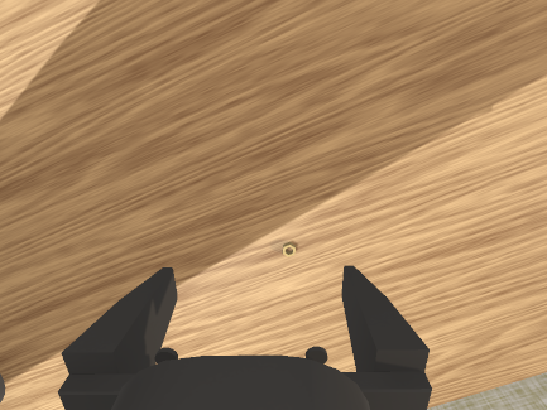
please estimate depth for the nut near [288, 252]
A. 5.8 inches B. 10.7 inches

B

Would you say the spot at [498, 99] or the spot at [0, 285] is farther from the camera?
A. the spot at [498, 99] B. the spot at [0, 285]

B

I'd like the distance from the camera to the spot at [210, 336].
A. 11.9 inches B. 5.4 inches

A

